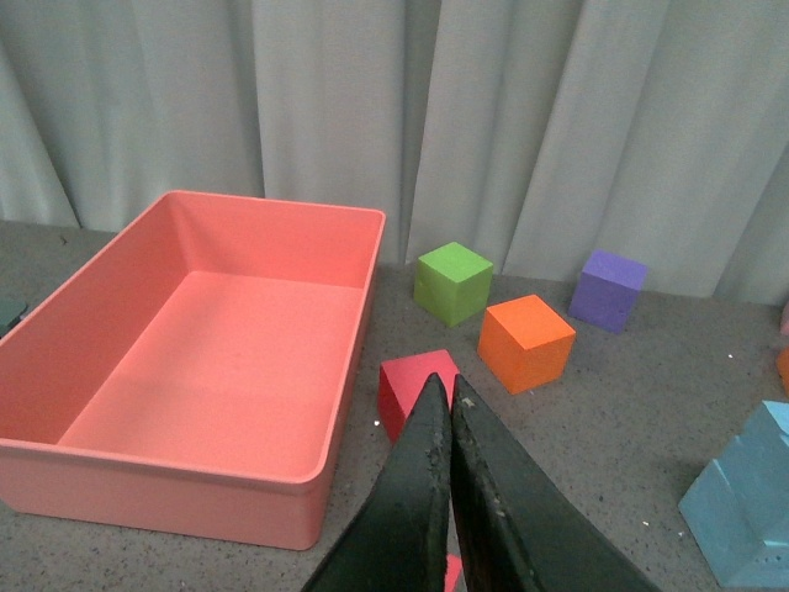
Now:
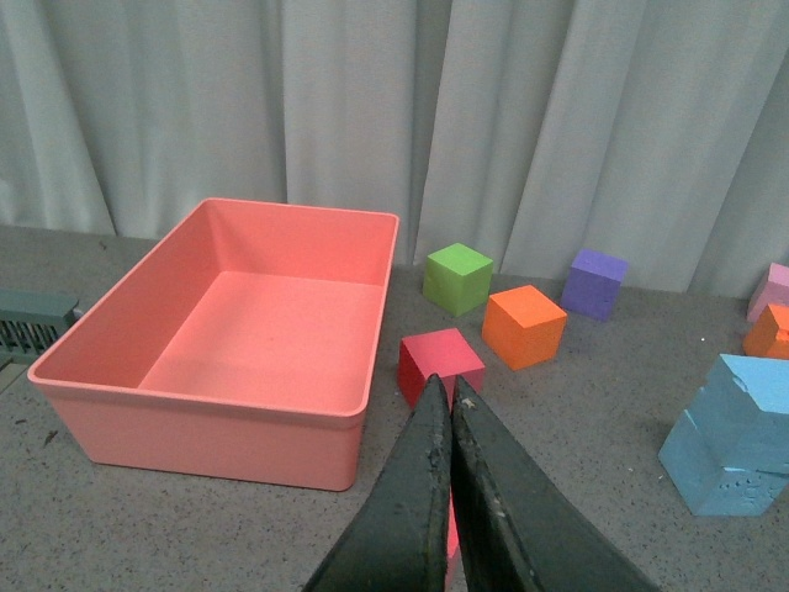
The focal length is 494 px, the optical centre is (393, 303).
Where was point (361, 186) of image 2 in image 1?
[346, 177]
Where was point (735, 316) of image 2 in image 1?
[767, 327]
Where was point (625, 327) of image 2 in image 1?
[641, 340]
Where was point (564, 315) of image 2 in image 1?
[571, 332]
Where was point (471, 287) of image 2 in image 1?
[467, 295]
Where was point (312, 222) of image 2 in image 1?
[288, 219]
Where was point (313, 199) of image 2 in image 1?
[293, 190]
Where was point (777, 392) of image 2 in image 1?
out of view
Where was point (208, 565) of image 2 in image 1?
out of view
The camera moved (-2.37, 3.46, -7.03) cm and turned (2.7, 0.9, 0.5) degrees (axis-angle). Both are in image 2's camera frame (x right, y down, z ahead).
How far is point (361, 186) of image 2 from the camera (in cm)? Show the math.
Same point in image 1: (346, 177)
Lens distortion: small
With the camera's turn undone = (346, 177) rotated by (-2.7, -0.9, -0.5) degrees = (338, 202)
Shift in x = 338 - 361 = -23 px
Pixels from centre = 338 - 393 = -55 px
Depth = (focal length * move right - pixels from centre * move ahead) / shift = (494 * (-2.37) - (-55) * (-7.03)) / (-23) = (-1170.78 - 386.65) / (-23) = -1557.43 / (-23) = 67.7 cm
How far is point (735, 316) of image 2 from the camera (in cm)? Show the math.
Same point in image 1: (767, 327)
Lens distortion: small
With the camera's turn undone = (767, 327) rotated by (-2.7, -0.9, -0.5) degrees = (756, 347)
Shift in y = 347 - 316 = 31 px
Pixels from centre = 347 - 303 = 44 px
Depth = (focal length * move down - pixels from centre * move ahead) / shift = (494 * 3.46 - 44 * (-7.03)) / 31 = (1709.24 - (-309.32)) / 31 = 2018.56 / 31 = 65.1 cm
